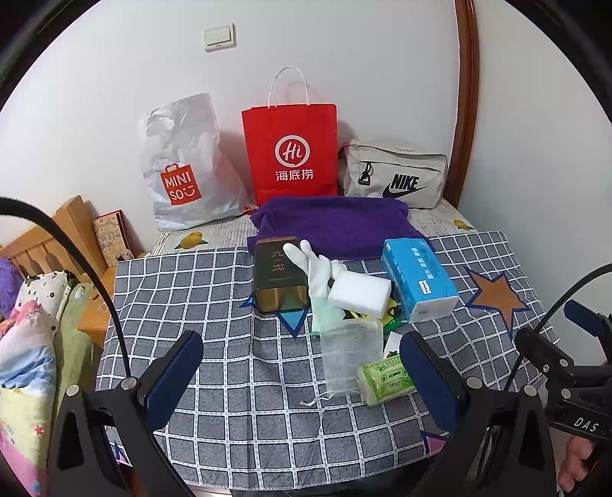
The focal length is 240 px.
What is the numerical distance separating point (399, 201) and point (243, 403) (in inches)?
22.66

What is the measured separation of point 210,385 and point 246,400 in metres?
0.059

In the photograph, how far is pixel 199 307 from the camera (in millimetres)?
377

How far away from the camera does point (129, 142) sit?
20.87 inches

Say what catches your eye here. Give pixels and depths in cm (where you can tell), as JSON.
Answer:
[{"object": "white glove", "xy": [311, 263], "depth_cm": 36.3}, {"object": "red paper bag", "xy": [292, 153], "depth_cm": 53.1}, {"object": "purple towel", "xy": [336, 225], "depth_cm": 54.2}, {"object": "mesh pouch", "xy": [350, 350]}, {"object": "white sponge block", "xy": [359, 292], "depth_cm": 31.6}, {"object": "dark tin", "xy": [279, 275], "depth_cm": 34.8}]

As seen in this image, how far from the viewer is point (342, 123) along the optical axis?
611 mm

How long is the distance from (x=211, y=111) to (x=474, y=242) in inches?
27.57

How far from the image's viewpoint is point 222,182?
0.509m

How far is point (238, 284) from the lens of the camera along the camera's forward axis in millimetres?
412

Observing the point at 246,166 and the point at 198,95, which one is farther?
the point at 246,166

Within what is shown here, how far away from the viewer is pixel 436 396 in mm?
68

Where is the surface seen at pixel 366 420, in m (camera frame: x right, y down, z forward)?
(0.080, 0.191, 0.237)

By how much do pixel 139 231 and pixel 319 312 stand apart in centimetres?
80.2

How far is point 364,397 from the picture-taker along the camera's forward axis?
25.2 cm

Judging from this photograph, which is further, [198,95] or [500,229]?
[500,229]

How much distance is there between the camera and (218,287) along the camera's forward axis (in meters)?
0.409

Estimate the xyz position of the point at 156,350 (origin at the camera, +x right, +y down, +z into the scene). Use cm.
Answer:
(-23.2, 13.5, 30.5)

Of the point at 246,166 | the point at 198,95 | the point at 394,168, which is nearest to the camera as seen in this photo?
the point at 198,95
